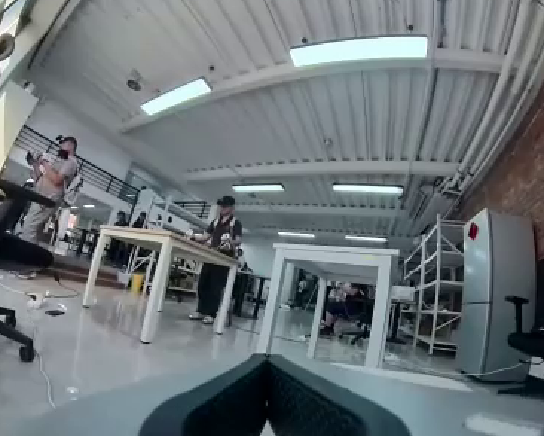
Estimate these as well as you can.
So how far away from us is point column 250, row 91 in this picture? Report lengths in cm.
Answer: Around 272.5 centimeters
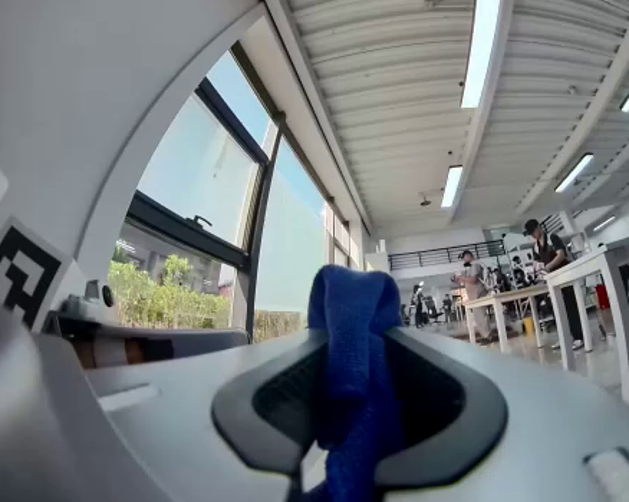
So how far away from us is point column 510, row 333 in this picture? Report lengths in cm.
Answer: Around 297.7 centimeters
